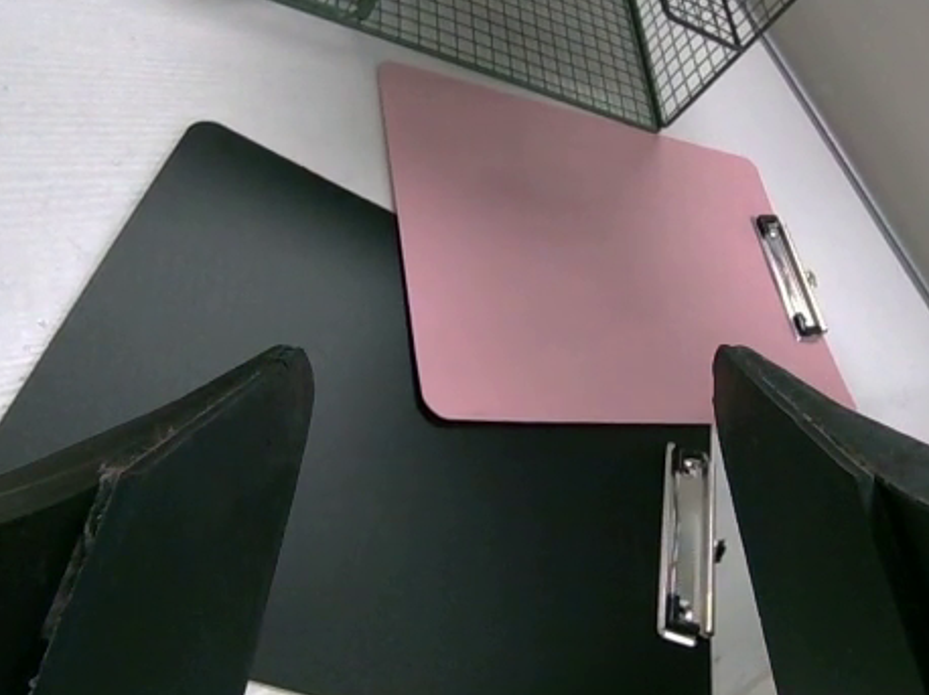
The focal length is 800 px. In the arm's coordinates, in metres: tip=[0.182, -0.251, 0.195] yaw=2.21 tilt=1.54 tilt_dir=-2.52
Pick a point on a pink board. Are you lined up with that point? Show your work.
Pink board: pixel (583, 248)
Going straight down, the gripper lands at: (250, 597)
Offset right in the image: about 0.144 m
Offset up in the image: about 0.213 m
Image right, in the arm's axes = (cos(yaw), sin(yaw)) = (cos(2.21), sin(2.21)) = (-0.597, 0.803)
Image up, in the arm's axes = (-sin(yaw), cos(yaw)) = (-0.803, -0.597)
Move = offset right * image right + offset up * image up = 0.144 * (-0.597, 0.803) + 0.213 * (-0.803, -0.597) = (-0.257, -0.012) m
Target = tip + move = (0.182, -0.251) + (-0.257, -0.012) = (-0.075, -0.263) m
Distance to move = sqrt((-0.257)^2 + (-0.012)^2) = 0.257 m
Lined up (within 0.02 m)? 0.257 >= 0.02, so no
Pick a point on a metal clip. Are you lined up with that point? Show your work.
Metal clip: pixel (794, 282)
Going straight down, the gripper lands at: (250, 597)
Offset right in the image: about 0.318 m
Offset up in the image: about 0.250 m
Image right, in the arm's axes = (cos(yaw), sin(yaw)) = (cos(2.21), sin(2.21)) = (-0.597, 0.803)
Image up, in the arm's axes = (-sin(yaw), cos(yaw)) = (-0.803, -0.597)
Move = offset right * image right + offset up * image up = 0.318 * (-0.597, 0.803) + 0.250 * (-0.803, -0.597) = (-0.391, 0.106) m
Target = tip + move = (0.182, -0.251) + (-0.391, 0.106) = (-0.209, -0.145) m
Distance to move = sqrt((-0.391)^2 + 0.106^2) = 0.405 m
Lined up (within 0.02 m)? 0.405 >= 0.02, so no
